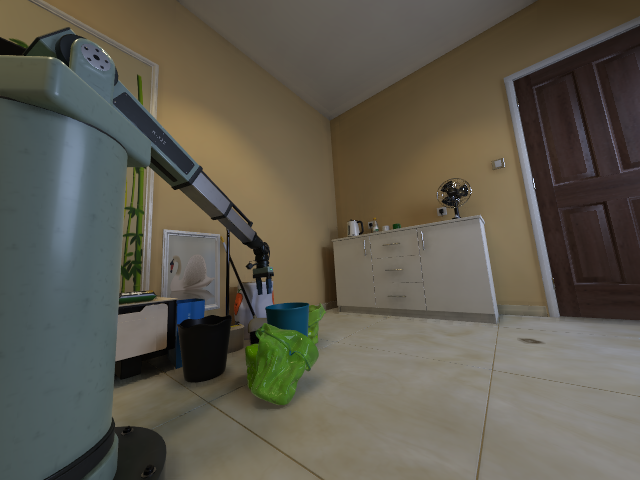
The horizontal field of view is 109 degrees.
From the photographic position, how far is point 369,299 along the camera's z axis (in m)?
2.248

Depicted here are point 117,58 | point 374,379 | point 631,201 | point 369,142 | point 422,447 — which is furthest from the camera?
point 369,142

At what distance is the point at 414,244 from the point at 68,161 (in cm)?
206.2

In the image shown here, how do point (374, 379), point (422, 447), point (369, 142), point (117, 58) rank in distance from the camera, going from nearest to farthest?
point (422, 447), point (374, 379), point (117, 58), point (369, 142)

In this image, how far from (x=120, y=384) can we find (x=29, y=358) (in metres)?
0.901

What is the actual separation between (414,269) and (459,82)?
6.289ft

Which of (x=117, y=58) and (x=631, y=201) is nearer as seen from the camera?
(x=117, y=58)

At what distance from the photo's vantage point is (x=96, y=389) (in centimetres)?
45.3

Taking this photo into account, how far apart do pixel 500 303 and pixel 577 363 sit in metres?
1.072

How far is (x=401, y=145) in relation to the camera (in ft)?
8.476

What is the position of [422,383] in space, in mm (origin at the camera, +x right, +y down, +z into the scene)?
(394, 551, 874)

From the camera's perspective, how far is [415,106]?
251.3cm

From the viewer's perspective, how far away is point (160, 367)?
3.936 ft

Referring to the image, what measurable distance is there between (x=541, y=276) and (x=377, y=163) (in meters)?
1.873

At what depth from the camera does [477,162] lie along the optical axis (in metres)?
2.110

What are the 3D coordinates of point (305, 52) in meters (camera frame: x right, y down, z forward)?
(-0.143, -1.854, 2.248)

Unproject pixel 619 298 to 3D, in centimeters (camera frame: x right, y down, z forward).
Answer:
(203.1, 39.7, 154.2)

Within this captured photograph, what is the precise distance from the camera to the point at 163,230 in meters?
1.483

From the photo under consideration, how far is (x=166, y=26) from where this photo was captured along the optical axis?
66.25 inches

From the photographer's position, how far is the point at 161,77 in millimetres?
1608

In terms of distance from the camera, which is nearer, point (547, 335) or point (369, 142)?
point (547, 335)

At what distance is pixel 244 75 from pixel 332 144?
1395mm

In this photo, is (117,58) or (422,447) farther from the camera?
(117,58)
